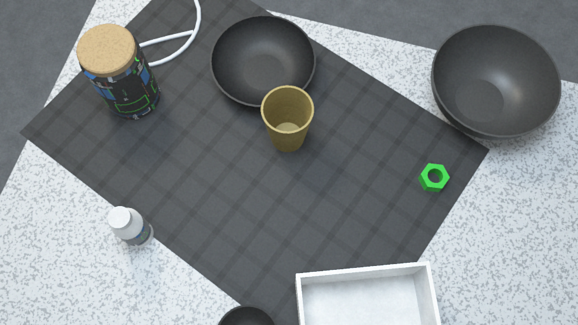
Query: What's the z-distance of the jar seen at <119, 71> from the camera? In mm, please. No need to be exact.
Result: About 734 mm.
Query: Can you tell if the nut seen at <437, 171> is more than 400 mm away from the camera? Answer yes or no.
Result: Yes.
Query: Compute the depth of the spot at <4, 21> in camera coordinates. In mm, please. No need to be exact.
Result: About 1975 mm.
